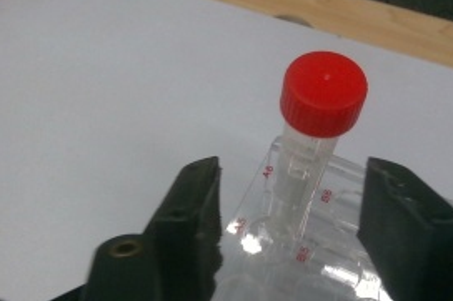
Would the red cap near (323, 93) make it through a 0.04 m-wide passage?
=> Yes.
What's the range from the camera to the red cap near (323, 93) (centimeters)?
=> I'd estimate 8.7 cm.
